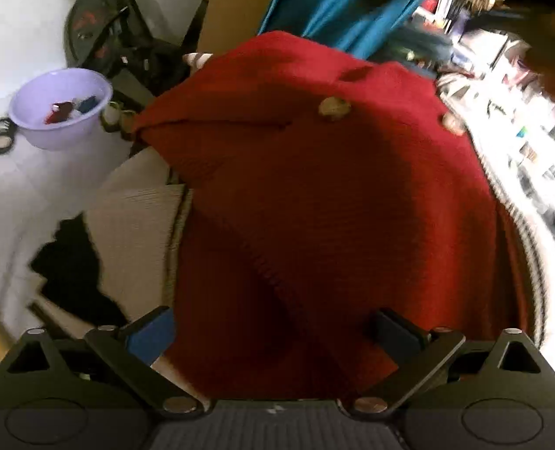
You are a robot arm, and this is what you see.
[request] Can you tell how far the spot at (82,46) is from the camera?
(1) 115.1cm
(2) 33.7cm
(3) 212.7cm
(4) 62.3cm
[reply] (1) 115.1cm
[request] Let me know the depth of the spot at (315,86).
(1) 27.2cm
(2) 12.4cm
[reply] (1) 27.2cm
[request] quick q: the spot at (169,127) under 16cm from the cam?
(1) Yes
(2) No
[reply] (2) No
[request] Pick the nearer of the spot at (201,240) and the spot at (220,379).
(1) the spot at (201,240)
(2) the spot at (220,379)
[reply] (2) the spot at (220,379)
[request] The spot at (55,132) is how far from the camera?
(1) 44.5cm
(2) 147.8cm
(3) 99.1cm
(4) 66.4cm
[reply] (3) 99.1cm
